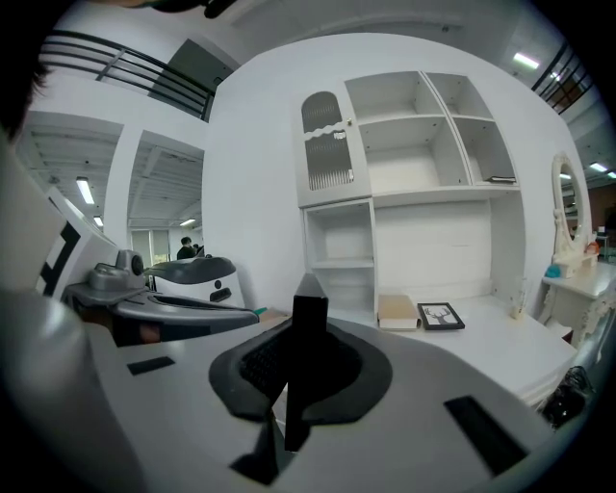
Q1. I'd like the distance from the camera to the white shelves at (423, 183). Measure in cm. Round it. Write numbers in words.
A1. Sixty centimetres.

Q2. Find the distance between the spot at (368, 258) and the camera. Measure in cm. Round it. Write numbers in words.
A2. Sixty-five centimetres.

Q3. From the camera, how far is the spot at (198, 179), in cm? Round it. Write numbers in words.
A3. Two hundred thirty centimetres.

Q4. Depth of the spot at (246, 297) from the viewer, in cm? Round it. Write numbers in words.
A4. One hundred fourteen centimetres.

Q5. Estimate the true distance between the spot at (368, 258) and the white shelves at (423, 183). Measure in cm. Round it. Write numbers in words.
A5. Fifty centimetres.

